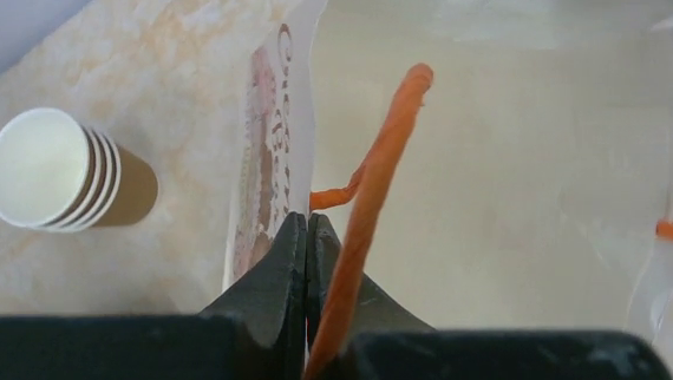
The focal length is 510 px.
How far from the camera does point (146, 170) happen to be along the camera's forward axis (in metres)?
0.451

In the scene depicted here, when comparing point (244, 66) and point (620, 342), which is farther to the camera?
point (244, 66)

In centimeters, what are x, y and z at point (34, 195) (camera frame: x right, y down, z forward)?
(-21.7, 0.4, 35.3)

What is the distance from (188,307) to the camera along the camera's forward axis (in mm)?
454

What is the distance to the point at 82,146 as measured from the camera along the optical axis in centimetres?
35.2

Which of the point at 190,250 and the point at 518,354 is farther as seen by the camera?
the point at 190,250

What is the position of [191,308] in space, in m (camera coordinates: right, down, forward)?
(-0.130, 0.105, 0.453)

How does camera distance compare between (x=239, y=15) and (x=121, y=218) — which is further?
(x=239, y=15)

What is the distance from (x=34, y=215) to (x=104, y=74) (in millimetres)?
216

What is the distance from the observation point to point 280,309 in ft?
0.269

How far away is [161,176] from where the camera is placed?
1.577ft

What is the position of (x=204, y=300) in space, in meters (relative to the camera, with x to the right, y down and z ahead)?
(-0.118, 0.098, 0.453)

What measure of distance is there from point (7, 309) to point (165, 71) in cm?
28.2

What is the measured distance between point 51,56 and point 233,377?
60.3 centimetres

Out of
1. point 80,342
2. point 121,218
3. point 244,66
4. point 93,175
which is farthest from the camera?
point 244,66

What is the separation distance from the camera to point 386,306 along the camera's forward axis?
0.085m

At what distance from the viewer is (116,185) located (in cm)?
38.4

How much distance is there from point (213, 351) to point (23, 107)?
23.69 inches

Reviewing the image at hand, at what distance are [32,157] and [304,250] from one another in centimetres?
32.7

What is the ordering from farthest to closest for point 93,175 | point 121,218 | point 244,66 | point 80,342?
point 244,66 > point 121,218 > point 93,175 > point 80,342

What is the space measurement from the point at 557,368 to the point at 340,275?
0.221 ft

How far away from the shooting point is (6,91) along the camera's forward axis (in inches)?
20.96

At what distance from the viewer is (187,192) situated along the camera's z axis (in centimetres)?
47.2
